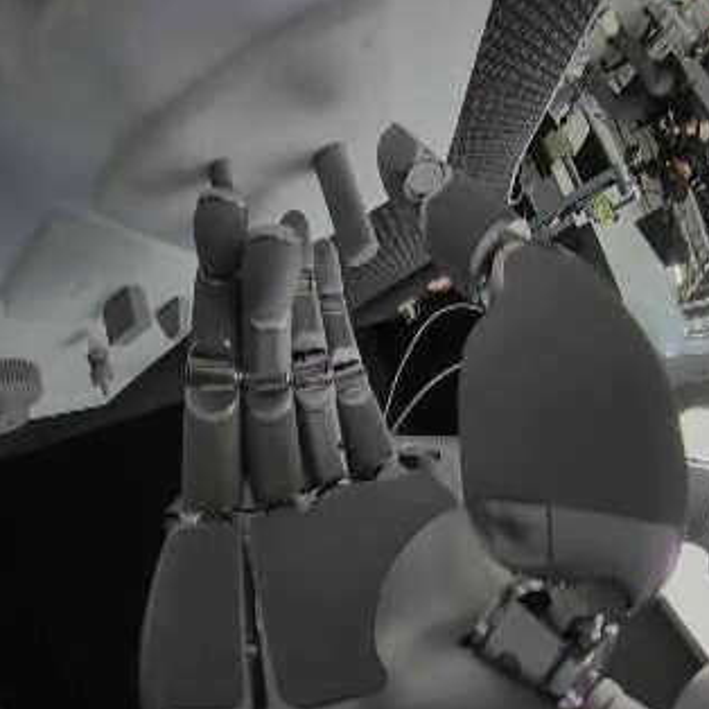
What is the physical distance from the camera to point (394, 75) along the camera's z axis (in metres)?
0.107

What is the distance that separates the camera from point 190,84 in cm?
7.0

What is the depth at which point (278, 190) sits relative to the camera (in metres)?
0.144

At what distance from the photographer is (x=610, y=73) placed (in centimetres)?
137.2

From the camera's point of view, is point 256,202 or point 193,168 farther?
point 256,202

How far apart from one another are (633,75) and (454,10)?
2712 millimetres

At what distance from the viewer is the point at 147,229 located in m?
0.116

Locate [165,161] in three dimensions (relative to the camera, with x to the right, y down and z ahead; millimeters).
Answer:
(-70, -52, 90)

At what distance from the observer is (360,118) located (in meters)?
0.124

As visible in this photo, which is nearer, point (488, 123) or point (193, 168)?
point (193, 168)

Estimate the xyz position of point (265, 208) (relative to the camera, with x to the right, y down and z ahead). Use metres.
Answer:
(-0.049, -0.061, 0.153)

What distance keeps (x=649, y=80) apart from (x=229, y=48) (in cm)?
223.3

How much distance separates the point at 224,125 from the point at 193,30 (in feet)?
0.114

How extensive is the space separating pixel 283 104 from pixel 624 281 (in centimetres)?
383.7

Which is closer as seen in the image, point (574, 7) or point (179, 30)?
point (179, 30)

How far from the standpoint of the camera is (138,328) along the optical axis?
13.2 cm

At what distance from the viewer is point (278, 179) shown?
13.6cm
